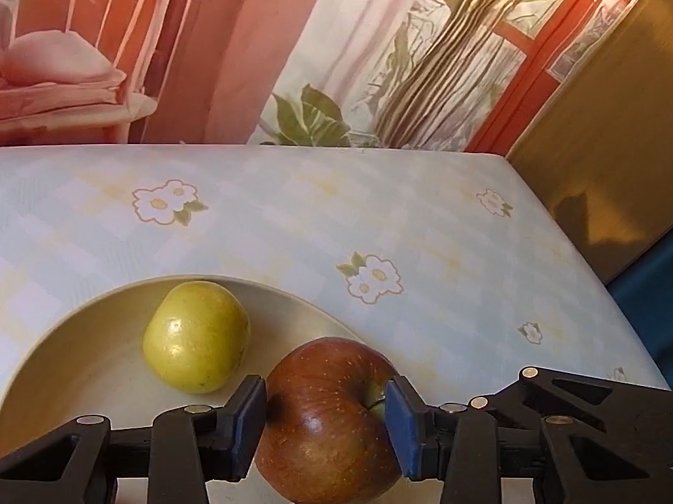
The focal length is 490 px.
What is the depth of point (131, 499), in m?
0.169
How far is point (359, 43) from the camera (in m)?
0.427
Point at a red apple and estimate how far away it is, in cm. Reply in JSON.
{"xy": [326, 425], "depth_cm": 14.1}
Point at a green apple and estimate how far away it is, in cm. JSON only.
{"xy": [196, 336], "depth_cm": 18.8}
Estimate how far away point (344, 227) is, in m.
0.335
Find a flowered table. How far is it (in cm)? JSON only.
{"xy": [6, 222], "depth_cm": 22.6}
